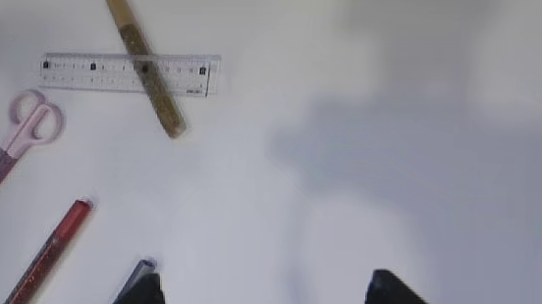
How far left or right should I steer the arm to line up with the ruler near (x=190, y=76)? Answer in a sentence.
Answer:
Measured sideways from the fingers, the position of the ruler near (x=190, y=76) is 48 millimetres to the left.
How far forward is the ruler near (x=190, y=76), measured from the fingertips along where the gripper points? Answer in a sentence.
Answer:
The gripper's remaining advance to be level with the ruler near (x=190, y=76) is 262 millimetres.
